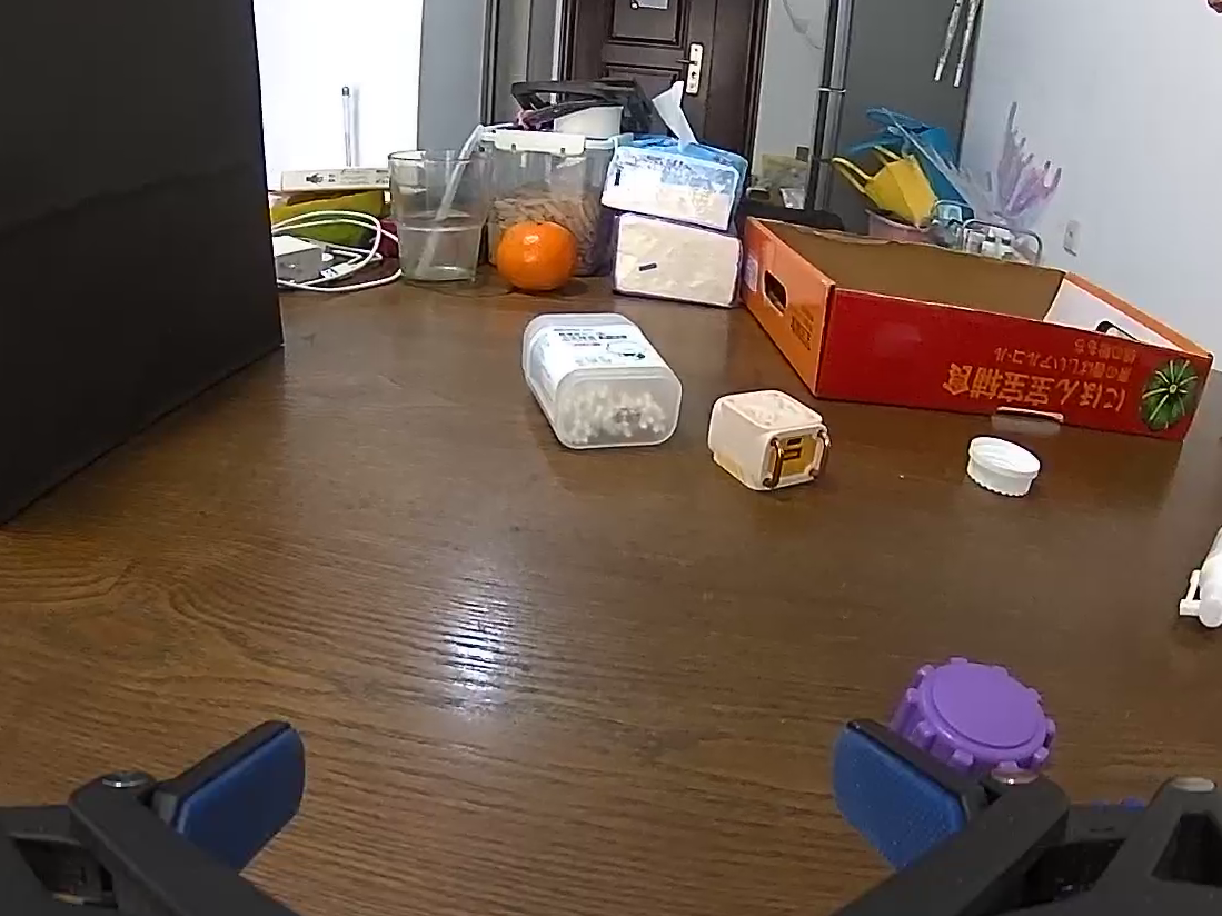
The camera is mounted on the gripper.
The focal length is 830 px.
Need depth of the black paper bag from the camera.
Approx. 272mm.
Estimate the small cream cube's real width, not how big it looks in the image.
Approx. 58mm.
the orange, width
Approx. 66mm.
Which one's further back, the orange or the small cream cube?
The orange.
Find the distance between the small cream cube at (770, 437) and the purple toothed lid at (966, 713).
Approx. 170mm.
